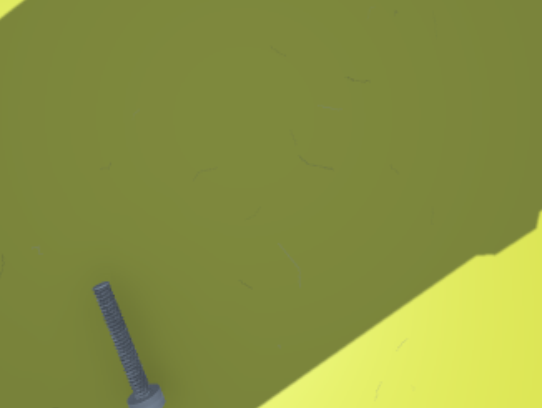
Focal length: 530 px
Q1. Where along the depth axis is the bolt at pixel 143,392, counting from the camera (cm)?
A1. From the look of it, the bolt at pixel 143,392 is 17.9 cm from the camera.

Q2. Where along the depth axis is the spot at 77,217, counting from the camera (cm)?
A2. The camera sees the spot at 77,217 at a depth of 17.6 cm.

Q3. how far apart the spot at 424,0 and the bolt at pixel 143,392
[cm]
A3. Measured in 3D, the distance from the spot at 424,0 to the bolt at pixel 143,392 is 15.6 cm.

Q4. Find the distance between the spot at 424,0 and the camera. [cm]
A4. The photo places the spot at 424,0 at a depth of 17.1 cm.

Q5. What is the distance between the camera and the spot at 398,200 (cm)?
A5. The spot at 398,200 is at a depth of 18.1 cm.

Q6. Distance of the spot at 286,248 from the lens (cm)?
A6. In camera coordinates, the spot at 286,248 has a depth of 18.2 cm.

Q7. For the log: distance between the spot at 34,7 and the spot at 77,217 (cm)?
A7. The estimated distance from the spot at 77,217 to the spot at 34,7 is 7.0 cm.

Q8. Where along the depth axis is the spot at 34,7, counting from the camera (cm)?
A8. From the lens, the spot at 34,7 is about 16.5 cm away.

